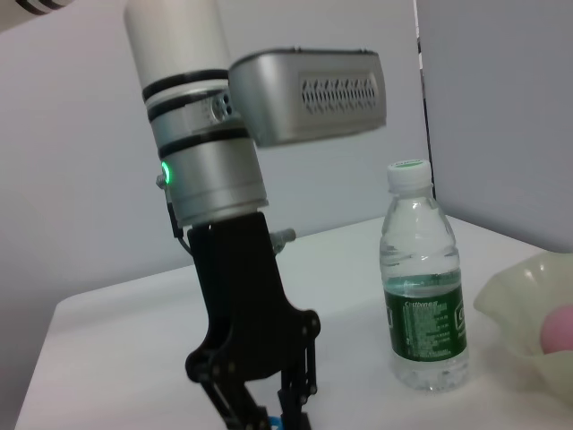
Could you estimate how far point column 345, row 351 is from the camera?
In camera coordinates, point column 345, row 351 has a depth of 19.9 inches.
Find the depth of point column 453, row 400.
By my estimate, point column 453, row 400 is 16.1 inches from the camera.
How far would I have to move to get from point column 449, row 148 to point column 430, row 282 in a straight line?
A string stretched from point column 449, row 148 to point column 430, row 282 would measure 19.6 inches.
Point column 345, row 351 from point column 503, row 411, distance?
The distance from point column 345, row 351 to point column 503, row 411 is 6.1 inches.
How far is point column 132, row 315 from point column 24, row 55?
distance from point column 132, row 315 to point column 24, row 55 is roughly 14.8 inches
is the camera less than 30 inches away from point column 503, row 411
Yes.
